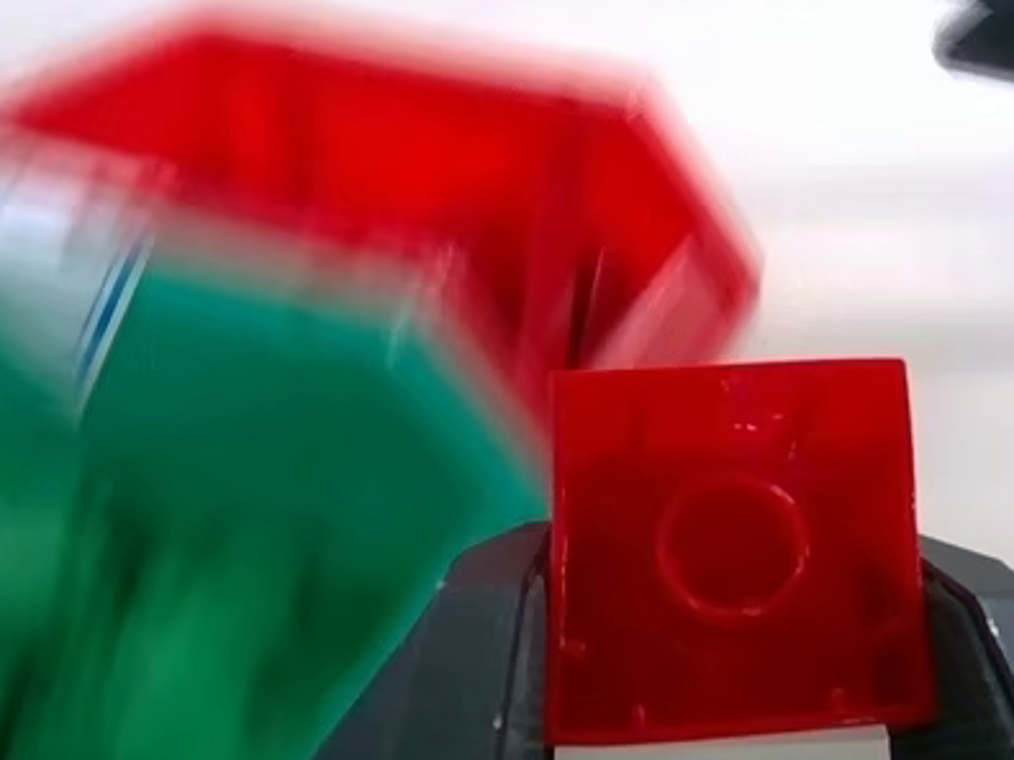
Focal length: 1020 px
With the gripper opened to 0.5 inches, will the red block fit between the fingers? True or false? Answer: false
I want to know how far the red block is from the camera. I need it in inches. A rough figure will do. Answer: 4
